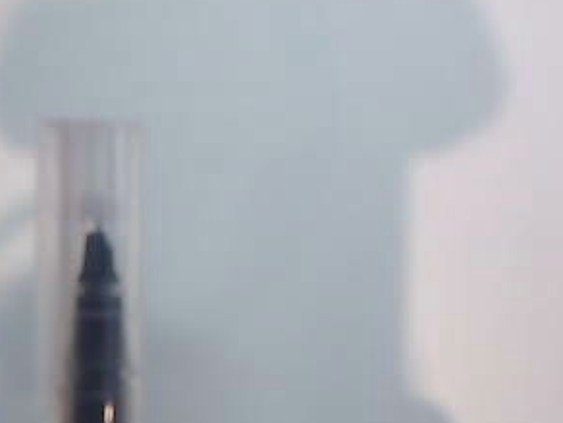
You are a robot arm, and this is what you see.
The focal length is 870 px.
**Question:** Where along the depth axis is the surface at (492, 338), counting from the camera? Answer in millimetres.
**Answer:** ~147 millimetres

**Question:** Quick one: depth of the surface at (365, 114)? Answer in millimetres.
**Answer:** ~148 millimetres

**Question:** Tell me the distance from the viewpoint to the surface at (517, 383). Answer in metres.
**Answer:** ~0.147 metres

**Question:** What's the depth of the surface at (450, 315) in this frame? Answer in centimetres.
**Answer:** ~14.7 centimetres

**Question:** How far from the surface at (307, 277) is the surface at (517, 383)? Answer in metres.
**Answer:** ~0.037 metres

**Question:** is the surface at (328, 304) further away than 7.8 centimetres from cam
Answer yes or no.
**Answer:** yes

